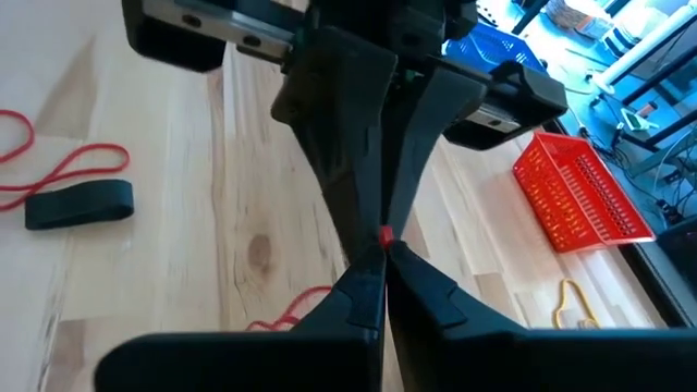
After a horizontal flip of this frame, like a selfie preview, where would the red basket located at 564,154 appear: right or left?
left
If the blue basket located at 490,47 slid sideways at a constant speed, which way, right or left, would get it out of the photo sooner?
right
